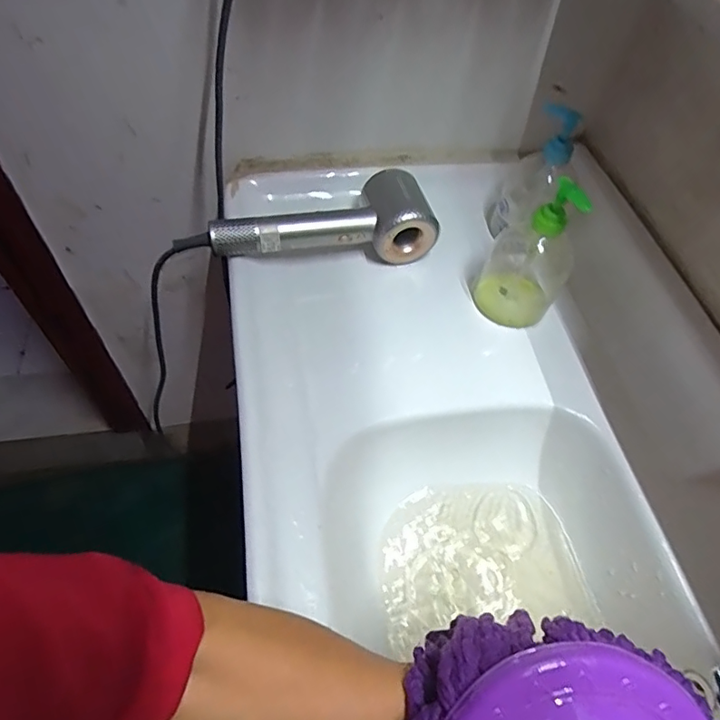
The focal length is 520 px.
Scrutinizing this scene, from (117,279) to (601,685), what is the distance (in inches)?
29.84

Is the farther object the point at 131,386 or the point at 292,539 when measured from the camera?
the point at 131,386

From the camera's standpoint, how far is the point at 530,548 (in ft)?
1.822

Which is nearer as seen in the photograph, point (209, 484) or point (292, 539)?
point (292, 539)

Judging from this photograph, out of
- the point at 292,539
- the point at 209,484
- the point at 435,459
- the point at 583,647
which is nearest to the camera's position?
the point at 583,647

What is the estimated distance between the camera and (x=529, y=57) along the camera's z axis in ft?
1.981

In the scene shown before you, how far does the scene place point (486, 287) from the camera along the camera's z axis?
59.6 cm

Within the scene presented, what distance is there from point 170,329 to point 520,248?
0.630m

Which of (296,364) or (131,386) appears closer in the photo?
(296,364)

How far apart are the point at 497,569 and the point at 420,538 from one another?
8.3 cm

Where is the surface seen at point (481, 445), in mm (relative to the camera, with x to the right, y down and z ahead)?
(130, 91, 551)

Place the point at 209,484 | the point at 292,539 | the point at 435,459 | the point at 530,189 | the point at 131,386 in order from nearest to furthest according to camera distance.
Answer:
the point at 292,539 → the point at 435,459 → the point at 530,189 → the point at 131,386 → the point at 209,484

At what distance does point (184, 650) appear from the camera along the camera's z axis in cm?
26.4

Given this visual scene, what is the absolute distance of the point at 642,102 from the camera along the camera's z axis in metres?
0.599

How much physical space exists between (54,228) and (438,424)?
0.585 meters

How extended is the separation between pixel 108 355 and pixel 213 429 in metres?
0.395

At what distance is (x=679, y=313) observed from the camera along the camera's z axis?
0.541 metres

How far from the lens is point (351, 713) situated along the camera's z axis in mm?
291

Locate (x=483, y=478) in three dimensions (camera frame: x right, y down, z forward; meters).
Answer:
(0.137, 0.131, 0.573)

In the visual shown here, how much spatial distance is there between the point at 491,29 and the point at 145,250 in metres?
0.520

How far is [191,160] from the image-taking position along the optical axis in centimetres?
64.8

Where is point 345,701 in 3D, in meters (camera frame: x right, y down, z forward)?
(-0.008, 0.193, 0.293)

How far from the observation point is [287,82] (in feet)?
1.898
